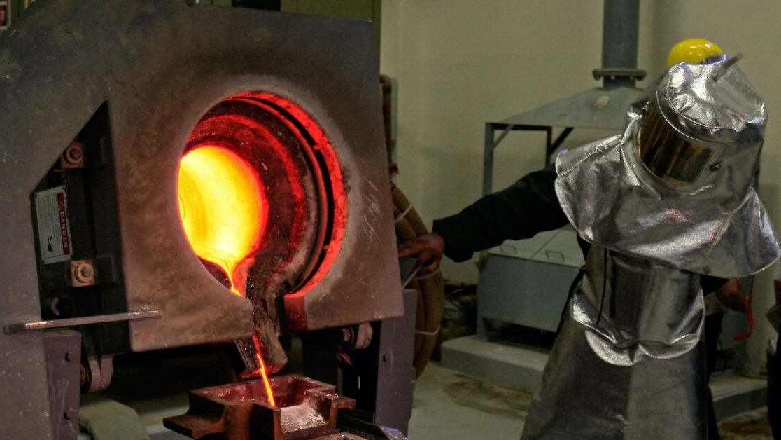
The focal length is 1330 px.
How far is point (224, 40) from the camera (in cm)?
285.9
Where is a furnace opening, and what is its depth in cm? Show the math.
Location: (259, 195)
Endpoints: (249, 93), (272, 303)
Size in the image = √((272 − 249)² + (303 − 93)²) = 211 px
Real size ≈ 49.1 cm
Depth = focal length × real size ÷ size in the image = 1330 × 49.1 ÷ 211 = 309.5 cm
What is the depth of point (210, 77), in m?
2.837
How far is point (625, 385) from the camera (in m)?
4.073
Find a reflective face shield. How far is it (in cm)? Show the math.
Location: (670, 150)
Endpoints: (641, 122), (698, 177)
Size in the image = √((698 − 641)² + (177 − 122)²) = 79 px
Real size ≈ 22.6 cm
Depth = focal length × real size ÷ size in the image = 1330 × 22.6 ÷ 79 = 380.5 cm
